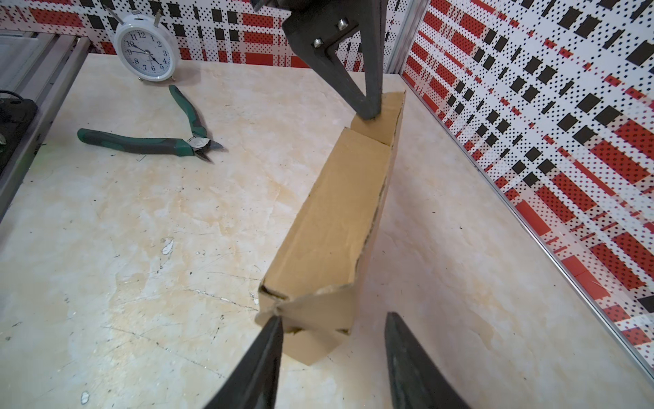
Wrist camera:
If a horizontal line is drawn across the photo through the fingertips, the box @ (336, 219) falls above it.
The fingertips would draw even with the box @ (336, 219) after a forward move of 6 cm.
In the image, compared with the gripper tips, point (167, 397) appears lower.
